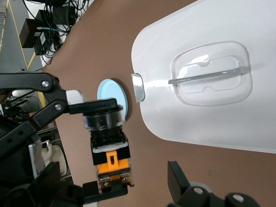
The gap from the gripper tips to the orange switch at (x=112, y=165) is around 1.4 inches.
